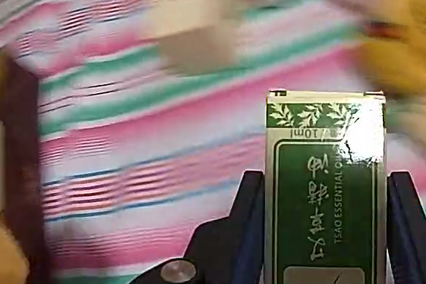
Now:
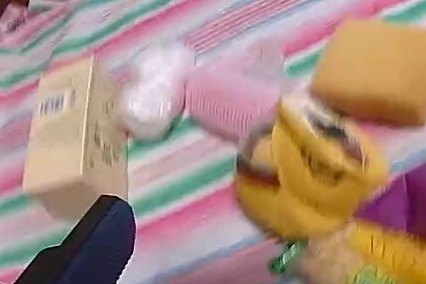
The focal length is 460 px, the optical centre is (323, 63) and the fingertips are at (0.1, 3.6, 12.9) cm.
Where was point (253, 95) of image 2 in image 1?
out of view
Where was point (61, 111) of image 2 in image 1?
out of view
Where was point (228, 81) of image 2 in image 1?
out of view
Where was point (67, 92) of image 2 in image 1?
out of view
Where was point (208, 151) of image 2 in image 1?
[330, 18]
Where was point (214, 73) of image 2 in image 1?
out of view
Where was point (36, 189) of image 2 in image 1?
[162, 40]
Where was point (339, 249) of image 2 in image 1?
out of view
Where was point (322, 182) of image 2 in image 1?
out of view
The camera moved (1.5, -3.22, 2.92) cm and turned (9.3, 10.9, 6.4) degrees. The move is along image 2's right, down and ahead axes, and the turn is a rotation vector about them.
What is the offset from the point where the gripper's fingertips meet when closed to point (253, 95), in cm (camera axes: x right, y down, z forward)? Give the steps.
In image 1: out of view, so can't triangulate
Depth by eye ≈ 26.2 cm
Right of the camera = (x - centre x) × depth / focal length = (253 - 323) × 26.2 / 460 = -4.0 cm
Down from the camera = (y - centre y) × depth / focal length = (95 - 63) × 26.2 / 460 = 1.8 cm
From the fingertips = (right, down, depth) - fingertips = (-4.0, 1.8, 26.2) - (0.1, 3.6, 12.9) = (-4.1, -1.8, 13.3) cm
Between the fingers? no
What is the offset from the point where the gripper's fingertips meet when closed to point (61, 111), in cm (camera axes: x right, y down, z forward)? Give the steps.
In image 1: out of view, so can't triangulate
Depth by eye ≈ 26.0 cm
Right of the camera ≈ -16.9 cm
Down from the camera ≈ 3.1 cm
From the fingertips = (right, down, depth) - fingertips = (-16.9, 3.1, 26.0) - (0.1, 3.6, 12.9) = (-17.0, -0.5, 13.1) cm
Between the fingers? no
